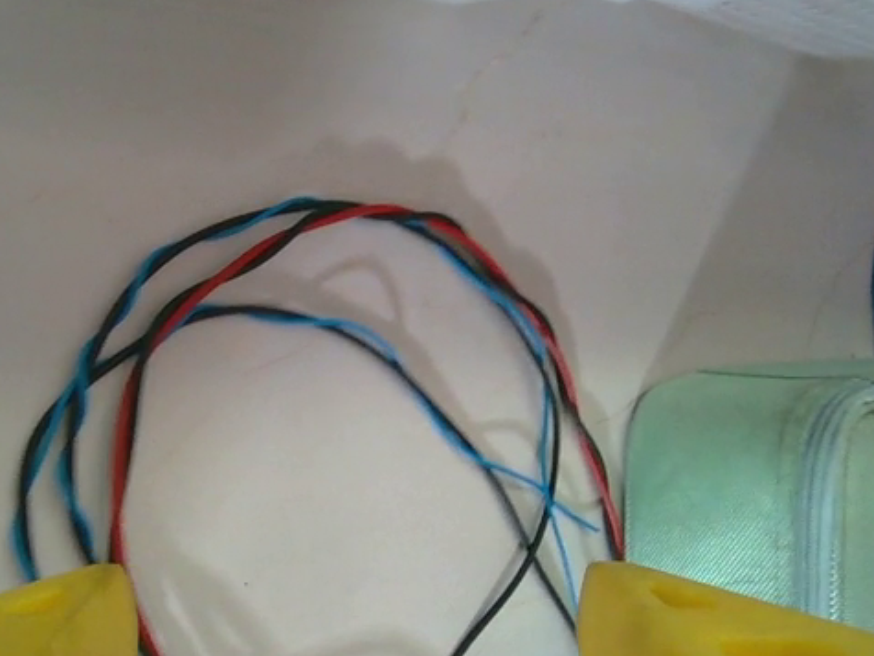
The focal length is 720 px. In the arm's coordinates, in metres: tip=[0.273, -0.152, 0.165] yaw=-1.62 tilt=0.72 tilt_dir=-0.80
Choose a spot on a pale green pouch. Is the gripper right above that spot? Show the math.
Pale green pouch: pixel (777, 484)
Spot straight below the gripper: (114, 472)
Offset right in the picture ≈ 0.232 m
Offset up in the picture ≈ -0.016 m
Picture right, in the arm's axes = (cos(yaw), sin(yaw)) = (cos(-1.62), sin(-1.62)) = (-0.049, -0.999)
Picture up, in the arm's axes = (-sin(yaw), cos(yaw)) = (0.999, -0.049)
Move = offset right * picture right + offset up * picture up = 0.232 * (-0.049, -0.999) + (-0.016) * (0.999, -0.049) = (-0.027, -0.231) m
Target = tip + move = (0.273, -0.152) + (-0.027, -0.231) = (0.246, -0.383) m
Distance to move = sqrt((-0.027)^2 + (-0.231)^2) = 0.233 m
Lined up (within 0.02 m)? 0.233 >= 0.02, so no
